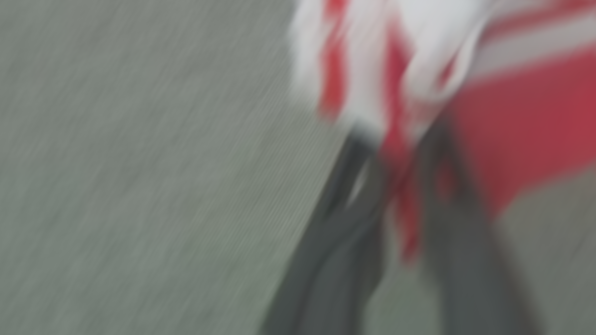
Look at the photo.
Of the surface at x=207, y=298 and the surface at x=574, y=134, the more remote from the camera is the surface at x=207, y=298.
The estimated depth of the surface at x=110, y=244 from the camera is 16.9 cm.
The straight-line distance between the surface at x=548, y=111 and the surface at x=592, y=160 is 1.9 cm.
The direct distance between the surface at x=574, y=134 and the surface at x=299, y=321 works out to 9.7 cm.
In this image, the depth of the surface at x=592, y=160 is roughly 13.1 cm.
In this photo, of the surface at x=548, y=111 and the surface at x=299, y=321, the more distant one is the surface at x=548, y=111.
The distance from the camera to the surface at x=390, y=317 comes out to 14.5 cm.
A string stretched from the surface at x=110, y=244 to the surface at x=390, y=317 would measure 8.0 cm.
